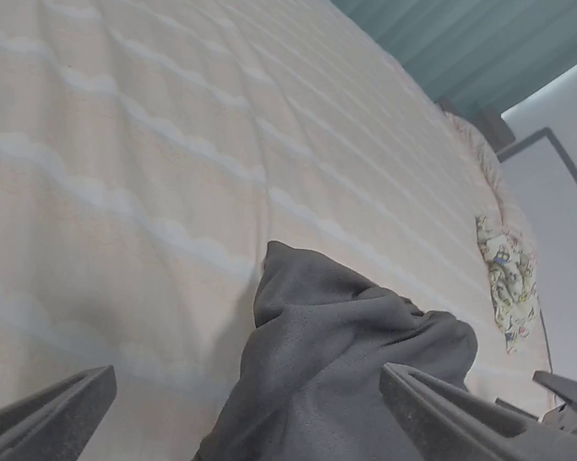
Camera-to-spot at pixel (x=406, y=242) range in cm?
Close to 36.4 cm.
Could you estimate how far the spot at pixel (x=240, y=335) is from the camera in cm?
That's 16.1 cm.
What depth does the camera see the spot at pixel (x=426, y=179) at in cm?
55.5 cm from the camera.
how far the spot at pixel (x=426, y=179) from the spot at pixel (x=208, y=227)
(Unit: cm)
51.3 cm or so.
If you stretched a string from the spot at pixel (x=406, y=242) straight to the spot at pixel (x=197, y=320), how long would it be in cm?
About 29.9 cm apart.
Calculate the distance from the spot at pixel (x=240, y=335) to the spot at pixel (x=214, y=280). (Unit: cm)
About 3.6 cm.
